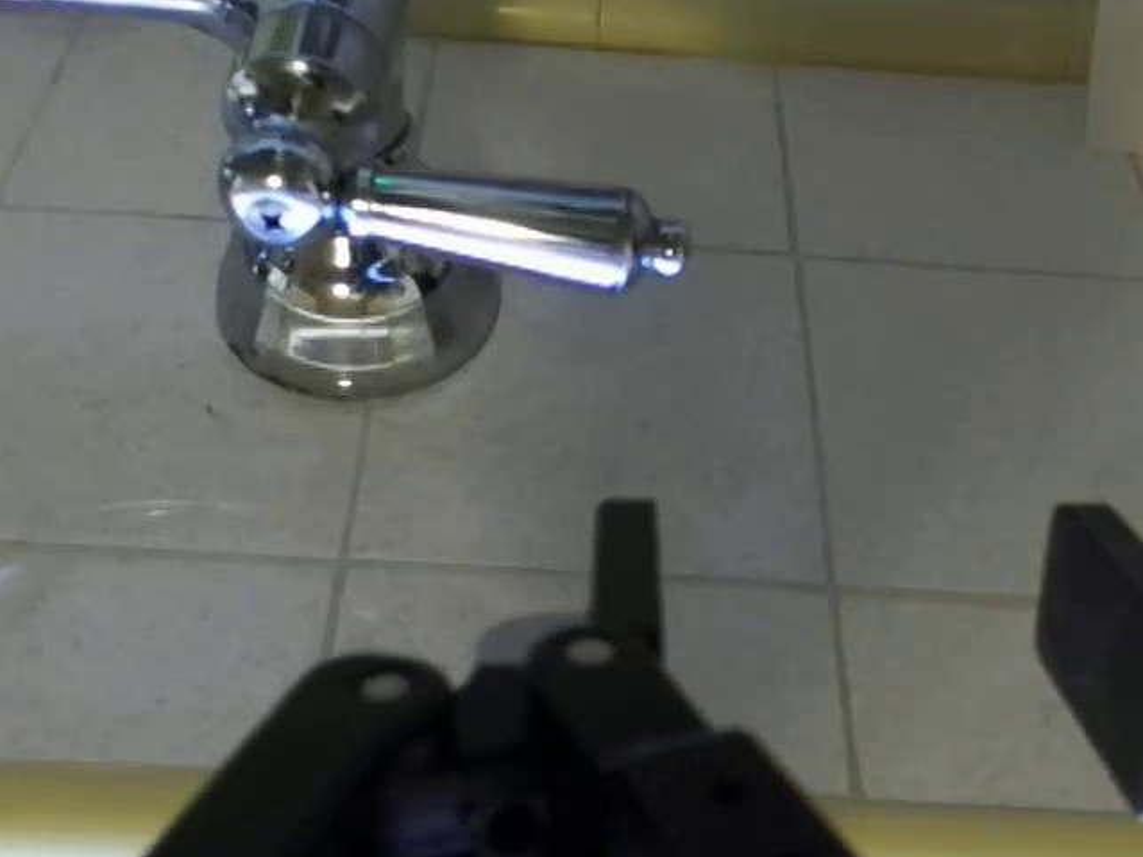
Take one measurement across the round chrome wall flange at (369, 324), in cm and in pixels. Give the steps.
True size: about 6.7 cm
Edge pixels: (216, 287), (477, 351)
Apparent size = sqrt((477 - 216)^2 + (351 - 287)^2) = 269 px
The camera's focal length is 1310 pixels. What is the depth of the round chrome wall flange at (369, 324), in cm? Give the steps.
Distance from the camera = focal length * true size / apparent size = 1310 * 6.7 / 269 = 32.6 cm
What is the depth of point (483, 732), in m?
0.118
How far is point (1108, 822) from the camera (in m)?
0.262
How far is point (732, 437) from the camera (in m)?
0.323
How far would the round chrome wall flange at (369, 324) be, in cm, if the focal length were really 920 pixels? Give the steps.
Distance from the camera = focal length * true size / apparent size = 920 * 6.7 / 269 = 22.9 cm
